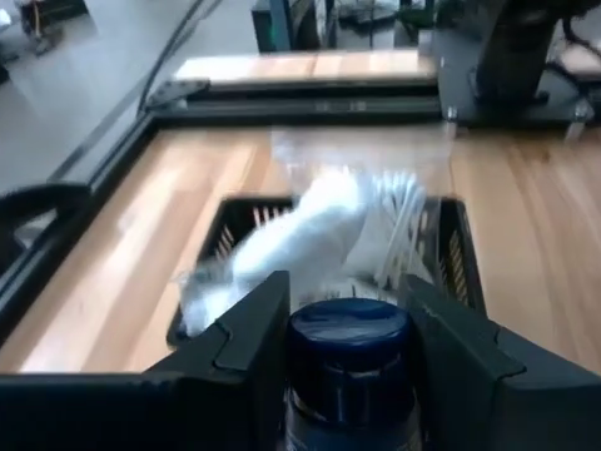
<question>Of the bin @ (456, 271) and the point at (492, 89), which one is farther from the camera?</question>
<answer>the point at (492, 89)</answer>
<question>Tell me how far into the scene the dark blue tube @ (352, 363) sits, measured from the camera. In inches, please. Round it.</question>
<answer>3 inches</answer>
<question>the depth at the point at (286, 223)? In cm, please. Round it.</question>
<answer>17 centimetres</answer>
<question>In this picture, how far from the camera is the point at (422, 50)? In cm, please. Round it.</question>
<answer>48 centimetres</answer>
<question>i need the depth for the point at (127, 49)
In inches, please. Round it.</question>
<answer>120 inches</answer>
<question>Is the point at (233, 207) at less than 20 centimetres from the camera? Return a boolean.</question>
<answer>false</answer>
